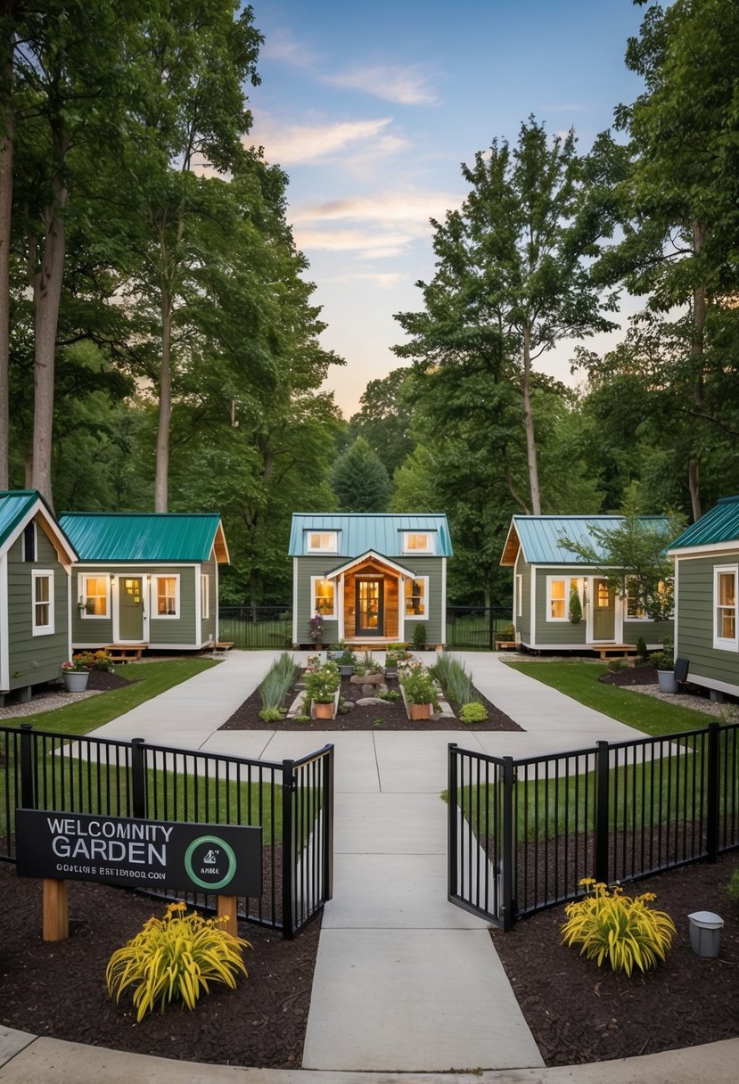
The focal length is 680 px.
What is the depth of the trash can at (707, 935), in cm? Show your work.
Edges: (706, 910), (706, 959)
Real span ≈ 31.6 cm
Span in the image = 959 − 910 = 49 px
Distance from the camera = focal length × real span / span in the image = 680 × 31.6 / 49 = 438.5 cm
